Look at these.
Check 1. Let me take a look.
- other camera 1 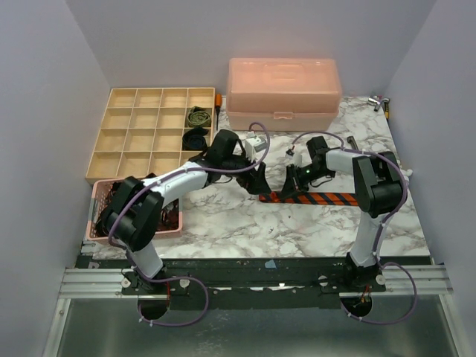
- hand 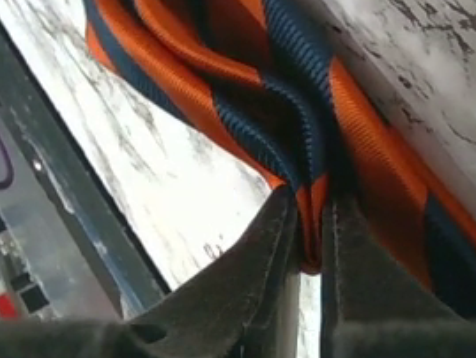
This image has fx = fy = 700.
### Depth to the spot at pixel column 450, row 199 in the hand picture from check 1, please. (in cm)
12 cm

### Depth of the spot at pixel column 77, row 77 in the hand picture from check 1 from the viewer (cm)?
33 cm

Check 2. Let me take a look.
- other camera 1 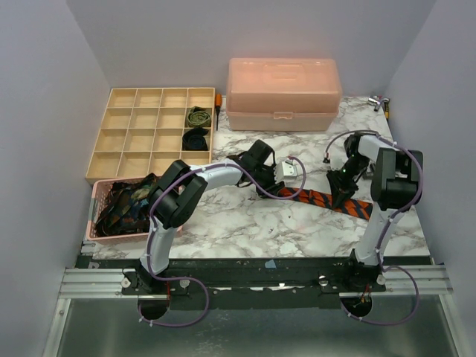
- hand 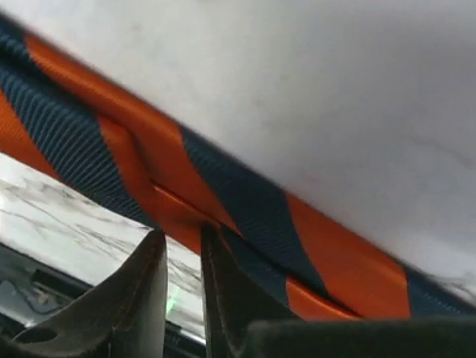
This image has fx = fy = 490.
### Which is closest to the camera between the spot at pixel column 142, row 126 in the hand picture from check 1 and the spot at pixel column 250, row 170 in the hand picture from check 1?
The spot at pixel column 250, row 170 in the hand picture from check 1

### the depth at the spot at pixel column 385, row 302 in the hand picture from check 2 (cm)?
13 cm

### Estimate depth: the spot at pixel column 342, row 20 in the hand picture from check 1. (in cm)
13 cm

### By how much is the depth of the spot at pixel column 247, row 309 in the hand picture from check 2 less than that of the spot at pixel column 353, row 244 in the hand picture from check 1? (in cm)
2 cm

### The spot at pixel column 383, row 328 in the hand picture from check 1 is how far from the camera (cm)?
3 cm

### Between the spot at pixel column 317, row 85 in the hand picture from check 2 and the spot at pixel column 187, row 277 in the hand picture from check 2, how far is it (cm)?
14 cm

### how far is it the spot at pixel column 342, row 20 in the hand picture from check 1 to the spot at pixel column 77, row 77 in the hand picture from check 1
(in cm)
22 cm

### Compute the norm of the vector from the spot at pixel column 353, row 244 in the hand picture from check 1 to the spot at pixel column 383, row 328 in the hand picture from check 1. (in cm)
7 cm

